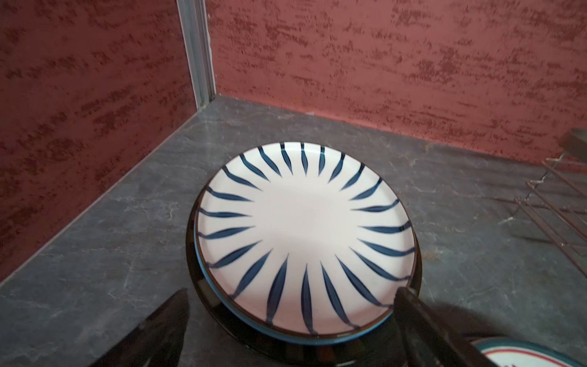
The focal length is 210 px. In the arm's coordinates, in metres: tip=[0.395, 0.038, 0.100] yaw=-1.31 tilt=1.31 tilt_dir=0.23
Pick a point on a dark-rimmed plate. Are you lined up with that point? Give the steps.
Dark-rimmed plate: pixel (317, 350)
Where the gripper would land if it went straight down: (280, 336)
Error right in the picture ≈ 0.026 m
Error up in the picture ≈ -0.004 m
Picture right, in the arm's axes = (cos(yaw), sin(yaw)) = (cos(-1.31), sin(-1.31)) = (0.258, -0.966)
Picture up, in the arm's axes = (-sin(yaw), cos(yaw)) = (0.966, 0.258)
Move = error right × picture right + error up × picture up = 0.026 × (0.258, -0.966) + (-0.004) × (0.966, 0.258) = (0.003, -0.026) m
New position = tip + move = (0.395, 0.038) + (0.003, -0.026) = (0.398, 0.012) m
Distance to move = √(0.003² + (-0.026)²) = 0.026 m
Lined up (within 0.02 m)? 0.026 ≥ 0.02, so no
